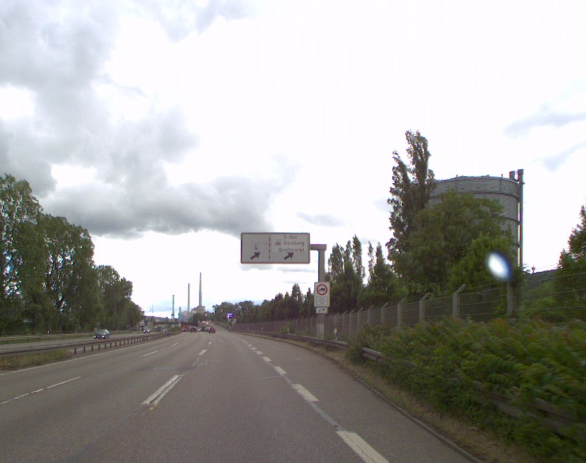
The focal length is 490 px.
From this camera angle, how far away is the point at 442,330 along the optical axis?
938cm

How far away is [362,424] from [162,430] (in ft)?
9.91

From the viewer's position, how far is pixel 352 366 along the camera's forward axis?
1589 centimetres

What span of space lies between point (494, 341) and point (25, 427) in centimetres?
693

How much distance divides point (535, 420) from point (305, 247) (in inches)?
1090

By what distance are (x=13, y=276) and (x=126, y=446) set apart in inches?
3028

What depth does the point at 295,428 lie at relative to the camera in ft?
22.8

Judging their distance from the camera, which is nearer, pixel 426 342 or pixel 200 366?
pixel 426 342

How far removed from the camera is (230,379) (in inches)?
539

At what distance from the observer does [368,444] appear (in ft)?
19.5

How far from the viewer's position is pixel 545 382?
4.83 meters

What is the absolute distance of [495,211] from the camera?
170 feet

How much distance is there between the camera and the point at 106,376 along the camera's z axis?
48.0ft

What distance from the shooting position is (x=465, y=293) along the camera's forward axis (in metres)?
10.2

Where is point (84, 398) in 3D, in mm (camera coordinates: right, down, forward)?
(-4590, 3555, 9920)

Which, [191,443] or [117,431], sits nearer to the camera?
[191,443]

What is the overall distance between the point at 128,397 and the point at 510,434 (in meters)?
7.70

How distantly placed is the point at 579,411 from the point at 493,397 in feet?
5.78

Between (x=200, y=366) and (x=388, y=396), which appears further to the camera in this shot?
(x=200, y=366)

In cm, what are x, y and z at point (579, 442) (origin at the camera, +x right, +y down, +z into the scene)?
(235, 173, 413)

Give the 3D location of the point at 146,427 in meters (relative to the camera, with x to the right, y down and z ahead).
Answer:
(-2.23, 2.90, 6.89)

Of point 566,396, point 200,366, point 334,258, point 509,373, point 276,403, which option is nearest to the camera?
point 566,396

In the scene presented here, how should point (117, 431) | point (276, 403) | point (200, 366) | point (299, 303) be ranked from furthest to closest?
1. point (299, 303)
2. point (200, 366)
3. point (276, 403)
4. point (117, 431)
